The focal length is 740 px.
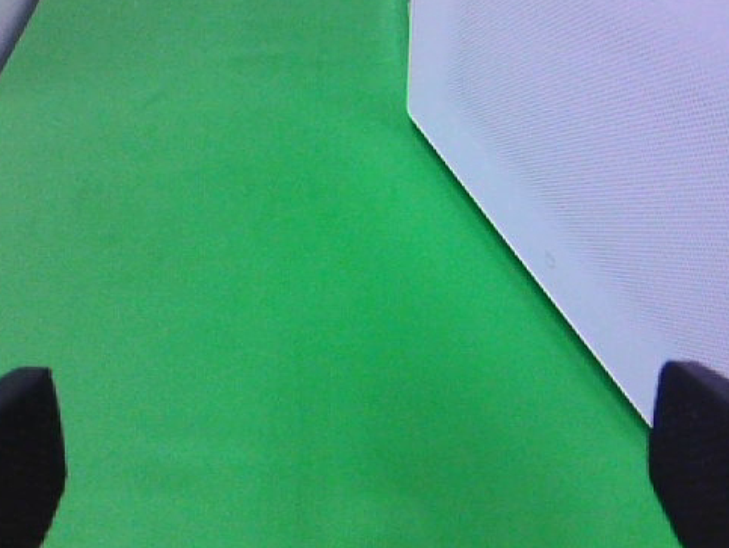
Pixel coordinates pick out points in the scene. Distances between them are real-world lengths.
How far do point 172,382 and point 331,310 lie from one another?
0.099 m

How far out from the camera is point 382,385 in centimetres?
41.6

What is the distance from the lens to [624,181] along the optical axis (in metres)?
0.340

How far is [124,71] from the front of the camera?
60.7 cm

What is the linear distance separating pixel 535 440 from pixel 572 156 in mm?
147

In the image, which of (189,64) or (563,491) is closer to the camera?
(563,491)

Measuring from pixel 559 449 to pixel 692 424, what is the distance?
0.292m

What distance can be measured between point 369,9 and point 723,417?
0.604 m

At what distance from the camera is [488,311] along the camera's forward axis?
0.444 metres

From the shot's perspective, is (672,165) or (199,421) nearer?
(672,165)

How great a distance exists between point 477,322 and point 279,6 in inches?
14.76

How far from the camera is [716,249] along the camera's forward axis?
0.301 meters

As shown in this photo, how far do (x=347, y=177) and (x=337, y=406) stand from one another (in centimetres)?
17.7

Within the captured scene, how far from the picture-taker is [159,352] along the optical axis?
17.14 inches

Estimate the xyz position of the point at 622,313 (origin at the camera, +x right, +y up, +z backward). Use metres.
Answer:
(0.130, -0.019, -0.379)

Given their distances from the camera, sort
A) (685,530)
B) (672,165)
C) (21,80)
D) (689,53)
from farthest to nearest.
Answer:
1. (21,80)
2. (672,165)
3. (689,53)
4. (685,530)

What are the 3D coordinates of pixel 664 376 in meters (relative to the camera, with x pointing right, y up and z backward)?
(0.047, -0.016, -0.119)

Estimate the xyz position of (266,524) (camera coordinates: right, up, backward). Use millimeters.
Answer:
(-48, -121, -372)

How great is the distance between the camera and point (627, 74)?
0.312 meters

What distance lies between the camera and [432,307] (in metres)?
0.448

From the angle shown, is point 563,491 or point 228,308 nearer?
point 563,491

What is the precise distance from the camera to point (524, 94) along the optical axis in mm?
389

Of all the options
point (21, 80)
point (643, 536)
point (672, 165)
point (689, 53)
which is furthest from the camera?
point (21, 80)
